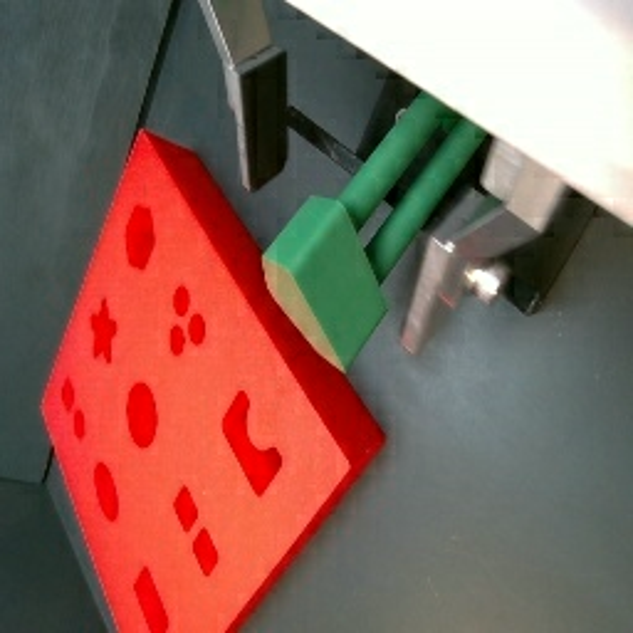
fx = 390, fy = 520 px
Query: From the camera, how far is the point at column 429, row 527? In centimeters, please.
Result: roughly 21.9 centimeters
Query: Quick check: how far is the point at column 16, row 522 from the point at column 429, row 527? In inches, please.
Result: roughly 17.6 inches
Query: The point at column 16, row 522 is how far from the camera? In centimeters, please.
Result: roughly 42.2 centimeters
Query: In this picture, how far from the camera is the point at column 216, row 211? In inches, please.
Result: roughly 10.7 inches
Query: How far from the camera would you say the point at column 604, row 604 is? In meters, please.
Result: roughly 0.176 meters
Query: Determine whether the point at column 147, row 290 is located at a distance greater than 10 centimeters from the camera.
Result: yep
